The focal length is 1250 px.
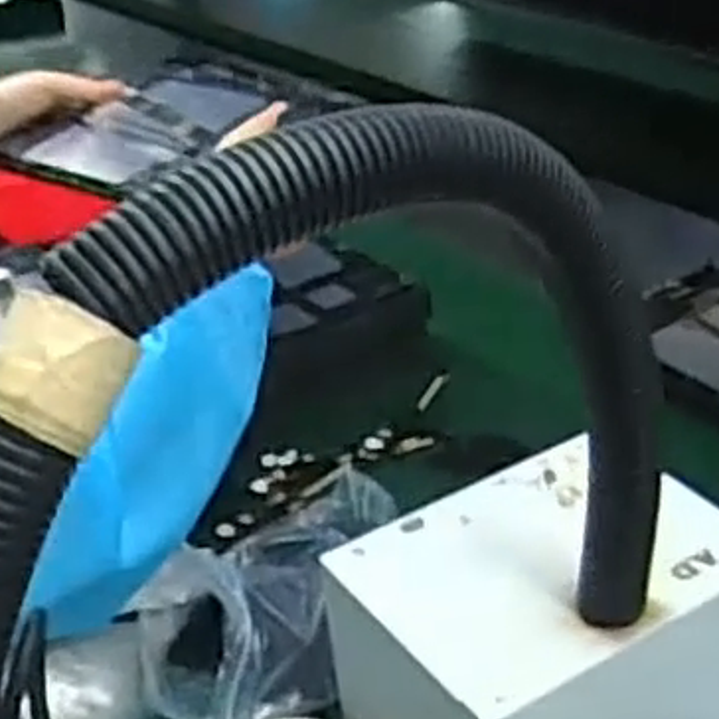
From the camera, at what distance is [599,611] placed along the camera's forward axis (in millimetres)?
480

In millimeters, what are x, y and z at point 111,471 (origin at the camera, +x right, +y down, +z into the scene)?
(-104, 48, 541)

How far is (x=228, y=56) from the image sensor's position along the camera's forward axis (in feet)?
5.089

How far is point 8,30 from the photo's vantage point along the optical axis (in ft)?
6.350

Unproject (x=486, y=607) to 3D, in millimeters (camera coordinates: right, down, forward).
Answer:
(52, 101, 504)

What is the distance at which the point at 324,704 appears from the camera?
57.2 centimetres

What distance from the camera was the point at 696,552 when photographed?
1.686 feet

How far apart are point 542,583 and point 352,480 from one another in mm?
224

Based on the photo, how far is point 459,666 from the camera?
0.477m

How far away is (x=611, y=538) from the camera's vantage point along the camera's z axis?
0.464 meters

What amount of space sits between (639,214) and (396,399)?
0.931 metres

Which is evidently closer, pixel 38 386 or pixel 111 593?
pixel 38 386

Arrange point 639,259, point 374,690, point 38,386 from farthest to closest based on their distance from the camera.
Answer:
point 639,259
point 374,690
point 38,386

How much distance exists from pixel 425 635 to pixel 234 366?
0.205 metres

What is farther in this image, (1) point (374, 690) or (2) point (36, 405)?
(1) point (374, 690)

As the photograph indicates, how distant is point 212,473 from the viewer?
24.66 inches

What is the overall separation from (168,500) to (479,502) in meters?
0.144

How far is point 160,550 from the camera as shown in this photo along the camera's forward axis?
584 mm

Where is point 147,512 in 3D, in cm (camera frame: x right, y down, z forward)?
(-9.4, 6.8, 56.5)

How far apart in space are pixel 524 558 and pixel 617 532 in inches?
2.71

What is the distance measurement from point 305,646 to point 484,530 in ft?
0.365

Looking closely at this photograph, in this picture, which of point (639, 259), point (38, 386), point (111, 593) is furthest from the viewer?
point (639, 259)
